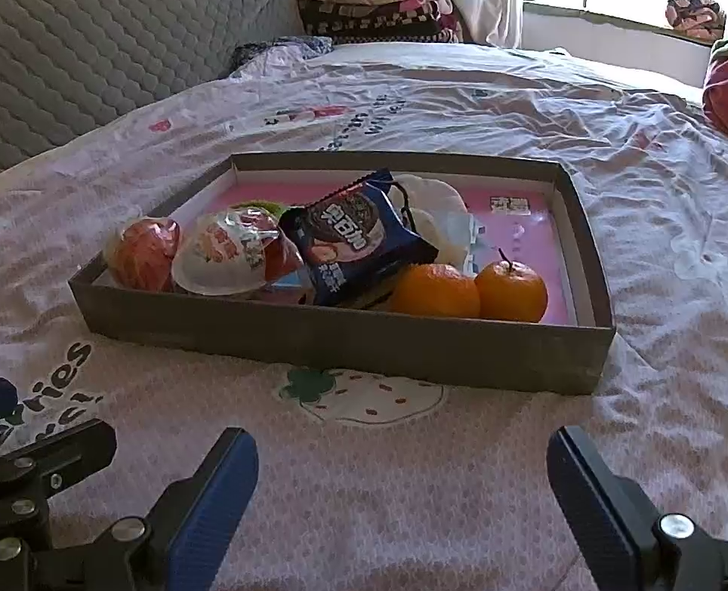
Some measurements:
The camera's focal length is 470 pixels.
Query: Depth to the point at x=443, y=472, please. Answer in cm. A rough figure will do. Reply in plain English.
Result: The point at x=443, y=472 appears at a camera distance of 16 cm.
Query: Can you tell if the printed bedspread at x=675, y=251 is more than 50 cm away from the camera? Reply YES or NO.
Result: NO.
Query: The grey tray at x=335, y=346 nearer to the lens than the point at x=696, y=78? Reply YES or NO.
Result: YES.
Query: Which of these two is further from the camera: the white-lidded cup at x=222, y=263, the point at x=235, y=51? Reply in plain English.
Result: Between the white-lidded cup at x=222, y=263 and the point at x=235, y=51, the one lying at greater depth is the point at x=235, y=51.
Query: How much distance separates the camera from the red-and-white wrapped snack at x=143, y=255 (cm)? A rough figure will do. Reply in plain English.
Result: The depth of the red-and-white wrapped snack at x=143, y=255 is 24 cm.
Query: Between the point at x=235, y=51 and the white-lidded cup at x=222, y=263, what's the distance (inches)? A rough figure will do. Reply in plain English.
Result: The vector from the point at x=235, y=51 to the white-lidded cup at x=222, y=263 has a length of 51 in.
